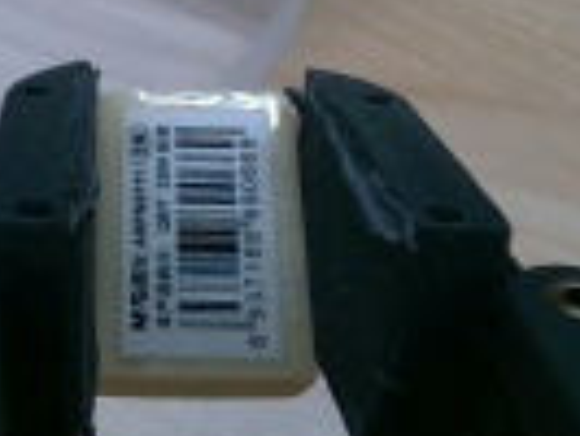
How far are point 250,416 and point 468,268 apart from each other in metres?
0.090

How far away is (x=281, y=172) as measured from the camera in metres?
0.100

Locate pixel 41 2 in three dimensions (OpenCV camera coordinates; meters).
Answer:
(-0.057, -0.049, 0.209)

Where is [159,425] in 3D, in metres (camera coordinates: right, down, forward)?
(-0.022, 0.033, 0.157)

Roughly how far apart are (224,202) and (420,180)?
0.89 inches

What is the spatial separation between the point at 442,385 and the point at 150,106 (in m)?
0.042

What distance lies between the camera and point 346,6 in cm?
22.4

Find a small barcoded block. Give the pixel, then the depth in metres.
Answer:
(207, 246), 0.095 metres

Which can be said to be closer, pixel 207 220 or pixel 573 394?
pixel 573 394

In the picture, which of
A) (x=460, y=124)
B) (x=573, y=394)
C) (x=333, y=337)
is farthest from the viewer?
(x=460, y=124)

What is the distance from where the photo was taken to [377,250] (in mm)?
81

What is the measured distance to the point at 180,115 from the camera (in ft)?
0.334

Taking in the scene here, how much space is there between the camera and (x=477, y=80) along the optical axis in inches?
8.49

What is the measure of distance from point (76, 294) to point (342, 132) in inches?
1.25

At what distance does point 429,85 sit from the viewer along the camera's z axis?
8.38 inches

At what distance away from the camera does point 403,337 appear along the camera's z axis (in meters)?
0.080

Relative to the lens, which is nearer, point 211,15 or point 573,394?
point 573,394

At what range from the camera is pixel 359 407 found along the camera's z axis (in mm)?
85
